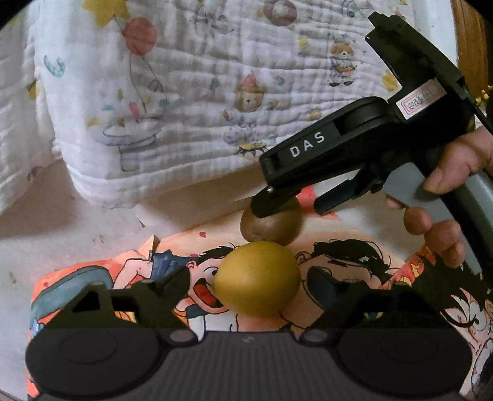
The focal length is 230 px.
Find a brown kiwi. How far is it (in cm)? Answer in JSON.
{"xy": [271, 224], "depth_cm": 20.7}
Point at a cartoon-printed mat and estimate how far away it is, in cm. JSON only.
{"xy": [354, 256], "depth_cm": 20.6}
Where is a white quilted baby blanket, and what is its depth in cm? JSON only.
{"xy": [216, 93], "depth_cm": 14.9}
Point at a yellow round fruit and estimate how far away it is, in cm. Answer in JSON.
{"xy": [257, 278], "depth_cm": 14.5}
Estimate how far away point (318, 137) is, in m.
0.11
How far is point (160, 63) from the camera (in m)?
0.11
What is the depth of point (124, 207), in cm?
12.1
